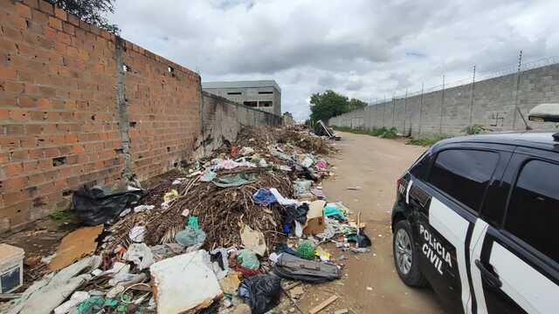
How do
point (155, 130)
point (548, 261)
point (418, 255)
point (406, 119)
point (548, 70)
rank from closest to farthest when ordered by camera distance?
point (548, 261), point (418, 255), point (155, 130), point (548, 70), point (406, 119)

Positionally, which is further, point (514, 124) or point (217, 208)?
point (514, 124)

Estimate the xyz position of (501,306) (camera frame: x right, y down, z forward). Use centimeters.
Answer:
(111, 75, 135)

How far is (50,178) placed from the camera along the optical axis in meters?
3.33

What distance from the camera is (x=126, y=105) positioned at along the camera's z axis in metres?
4.71

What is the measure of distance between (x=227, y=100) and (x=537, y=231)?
10.4 meters

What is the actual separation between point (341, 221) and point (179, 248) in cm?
244

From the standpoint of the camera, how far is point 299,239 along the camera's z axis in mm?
3680

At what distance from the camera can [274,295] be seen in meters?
2.48

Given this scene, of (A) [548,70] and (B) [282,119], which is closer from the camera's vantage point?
(A) [548,70]

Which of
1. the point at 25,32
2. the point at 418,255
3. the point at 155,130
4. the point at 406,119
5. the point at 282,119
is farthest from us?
the point at 282,119

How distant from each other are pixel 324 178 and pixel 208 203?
4.43m

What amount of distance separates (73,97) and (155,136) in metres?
2.03

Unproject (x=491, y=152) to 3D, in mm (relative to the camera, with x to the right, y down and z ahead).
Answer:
(1381, -31, 1762)

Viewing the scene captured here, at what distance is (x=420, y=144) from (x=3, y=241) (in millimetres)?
17911

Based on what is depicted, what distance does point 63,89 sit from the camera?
3479 mm

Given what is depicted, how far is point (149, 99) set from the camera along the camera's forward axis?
5434 millimetres

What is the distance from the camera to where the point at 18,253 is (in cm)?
254

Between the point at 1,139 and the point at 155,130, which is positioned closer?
the point at 1,139

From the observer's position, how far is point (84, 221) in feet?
11.7

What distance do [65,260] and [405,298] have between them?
354cm

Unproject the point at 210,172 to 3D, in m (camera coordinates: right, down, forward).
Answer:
(-1.32, 0.29, 5.19)

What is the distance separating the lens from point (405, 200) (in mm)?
2744
